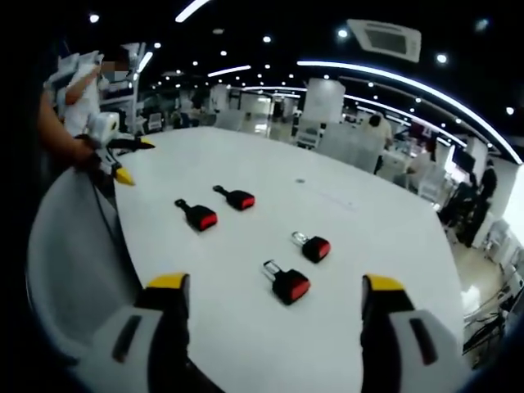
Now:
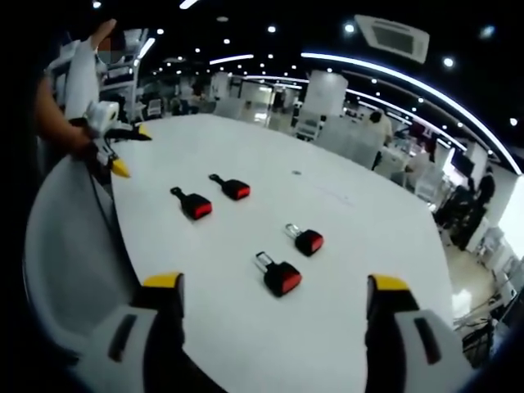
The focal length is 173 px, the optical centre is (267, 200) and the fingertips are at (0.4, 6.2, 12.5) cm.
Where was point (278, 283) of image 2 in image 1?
[286, 290]
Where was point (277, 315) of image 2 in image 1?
[286, 323]
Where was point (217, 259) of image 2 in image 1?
[224, 269]
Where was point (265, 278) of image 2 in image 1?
[274, 287]
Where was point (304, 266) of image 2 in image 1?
[312, 273]
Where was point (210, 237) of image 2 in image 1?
[216, 247]
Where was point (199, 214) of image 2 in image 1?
[204, 225]
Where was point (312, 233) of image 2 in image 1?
[319, 240]
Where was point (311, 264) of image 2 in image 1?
[319, 270]
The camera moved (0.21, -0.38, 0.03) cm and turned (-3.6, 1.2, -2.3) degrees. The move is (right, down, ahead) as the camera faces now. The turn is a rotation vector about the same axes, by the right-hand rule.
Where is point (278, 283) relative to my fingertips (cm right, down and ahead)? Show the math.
Match in image 1: (286, 290)
Lens distortion: small
Corrected for the turn = (286, 290) rotated by (3.6, -1.2, 2.3) degrees = (279, 277)
Disparity in y = 277 - 283 = -6 px, too small to triangulate
Depth ~ 23.9 cm
Right of the camera ~ 1.6 cm
Down from the camera ~ 12.4 cm
Offset = (right, down, depth) - fingertips = (1.6, 12.4, 23.9) - (0.4, 6.2, 12.5) = (1.2, 6.2, 11.4) cm
Between the fingers? no
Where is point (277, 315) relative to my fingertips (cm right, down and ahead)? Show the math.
Match in image 1: (286, 323)
Lens distortion: too large to triangulate
Depth ~ 21.4 cm
Right of the camera ~ 1.4 cm
Down from the camera ~ 17.0 cm
Offset = (right, down, depth) - fingertips = (1.4, 17.0, 21.4) - (0.4, 6.2, 12.5) = (1.0, 10.8, 8.9) cm
Between the fingers? no
